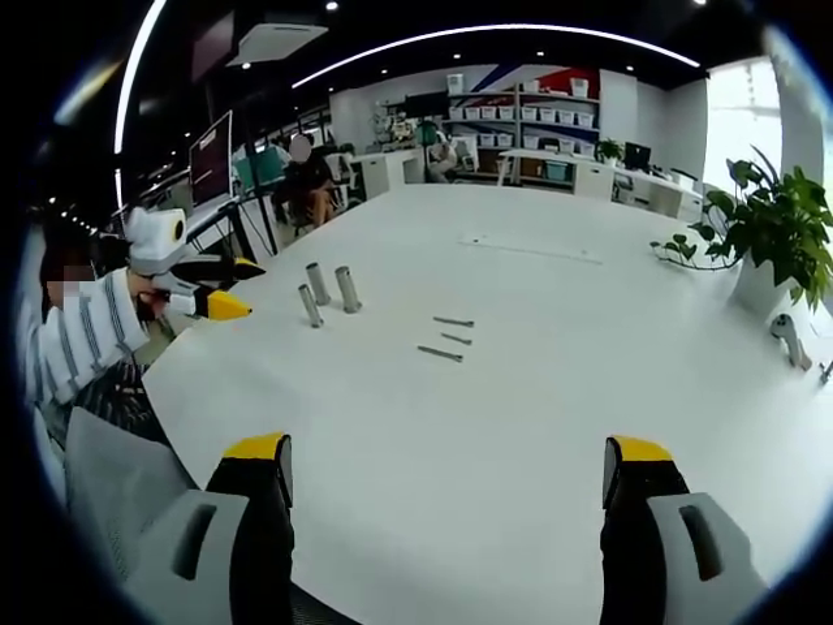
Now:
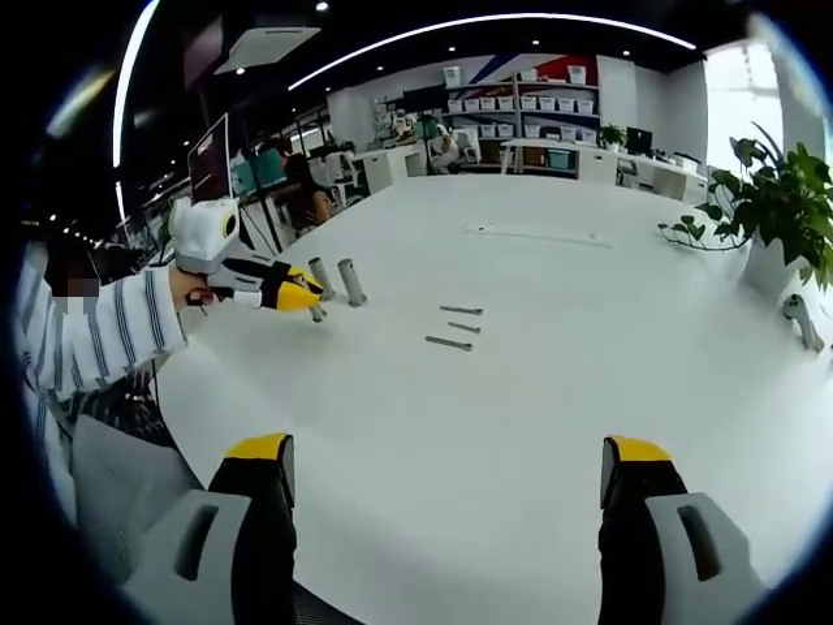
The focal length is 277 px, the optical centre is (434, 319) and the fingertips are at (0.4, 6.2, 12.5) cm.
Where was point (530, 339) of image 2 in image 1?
[520, 352]
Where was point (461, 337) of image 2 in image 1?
[453, 349]
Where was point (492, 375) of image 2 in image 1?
[482, 386]
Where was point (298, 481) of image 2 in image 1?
[296, 481]
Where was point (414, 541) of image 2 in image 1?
[407, 543]
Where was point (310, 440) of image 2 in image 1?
[304, 441]
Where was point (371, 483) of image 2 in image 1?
[365, 486]
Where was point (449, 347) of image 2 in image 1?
[440, 357]
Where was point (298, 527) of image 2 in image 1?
[296, 528]
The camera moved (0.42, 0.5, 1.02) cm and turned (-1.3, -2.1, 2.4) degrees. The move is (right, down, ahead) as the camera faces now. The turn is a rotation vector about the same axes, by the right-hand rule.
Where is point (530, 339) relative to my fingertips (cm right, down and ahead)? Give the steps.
In image 1: (520, 352)
Lens distortion: small
With the camera's turn undone = (520, 352) rotated by (1.3, 2.1, -2.4) degrees = (532, 342)
Disparity in y = 342 − 339 = 3 px, too small to triangulate
Depth ≈ 27.8 cm
Right of the camera ≈ 10.1 cm
Down from the camera ≈ 2.0 cm
From the fingertips = (right, down, depth) − fingertips = (10.1, 2.0, 27.8) − (0.4, 6.2, 12.5) = (9.7, -4.2, 15.3) cm
Would closing now pinch that exact spot? no
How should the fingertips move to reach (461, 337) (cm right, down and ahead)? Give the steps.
In image 1: (453, 349)
Lens distortion: small
With the camera's turn undone = (453, 349) rotated by (1.3, 2.1, -2.4) degrees = (464, 342)
Disparity in y = 342 − 337 = 5 px, too small to triangulate
Depth ≈ 29.5 cm
Right of the camera = (x − centre x) × depth ÷ focal length = (461 − 434) × 29.5 ÷ 277 = 2.9 cm
Down from the camera = (y − centre y) × depth ÷ focal length = (337 − 319) × 29.5 ÷ 277 = 1.9 cm
From the fingertips = (right, down, depth) − fingertips = (2.9, 1.9, 29.5) − (0.4, 6.2, 12.5) = (2.5, -4.3, 17.0) cm
Would closing now pinch that exact spot? no
